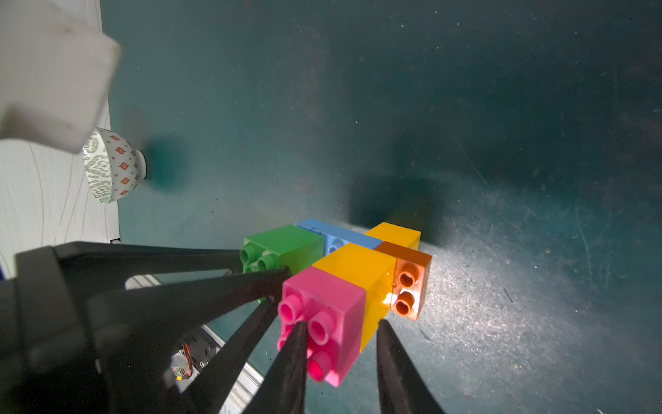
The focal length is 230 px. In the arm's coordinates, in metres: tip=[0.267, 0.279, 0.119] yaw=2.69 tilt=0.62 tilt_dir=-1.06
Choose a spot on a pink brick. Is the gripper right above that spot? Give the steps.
Pink brick: at (322, 290)
Where the gripper would land: (337, 335)
Offset right in the picture ≈ -0.007 m
Offset up in the picture ≈ 0.017 m
Picture right, in the arm's axes = (cos(yaw), sin(yaw)) = (cos(2.69), sin(2.69)) = (-0.900, 0.436)
Picture up, in the arm's axes = (-sin(yaw), cos(yaw)) = (-0.436, -0.900)
Move = offset right * picture right + offset up * picture up = -0.007 * (-0.900, 0.436) + 0.017 * (-0.436, -0.900) = (-0.001, -0.018) m
Target = tip + move = (0.267, 0.279) + (-0.001, -0.018) = (0.266, 0.261) m
Distance to move = sqrt((-0.001)^2 + (-0.018)^2) = 0.018 m
Lined up (within 0.02 m)? 0.018 < 0.02, so yes
